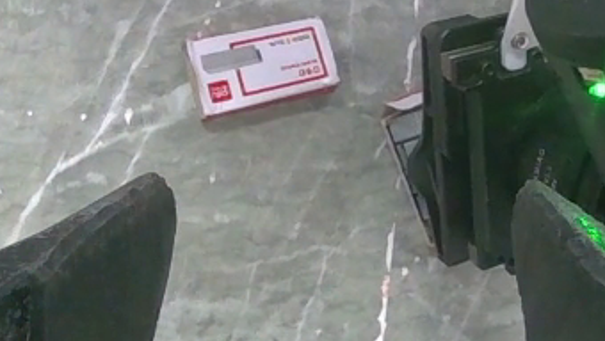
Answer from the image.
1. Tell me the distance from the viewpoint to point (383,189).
About 39.2 cm.
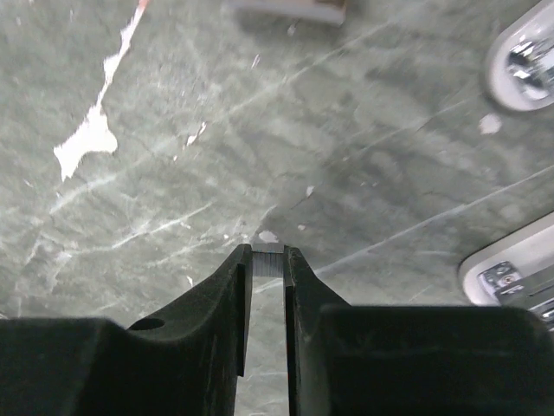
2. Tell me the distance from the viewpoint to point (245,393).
About 22.1 cm.
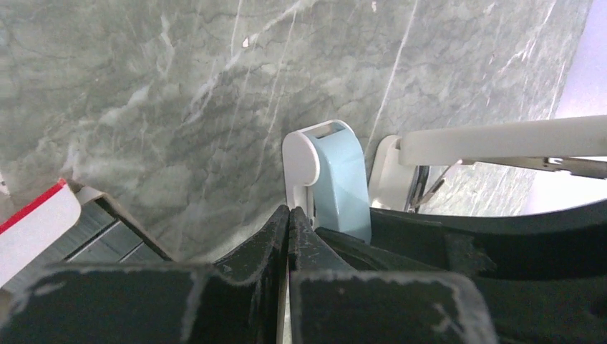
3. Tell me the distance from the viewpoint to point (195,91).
About 11.7 cm.
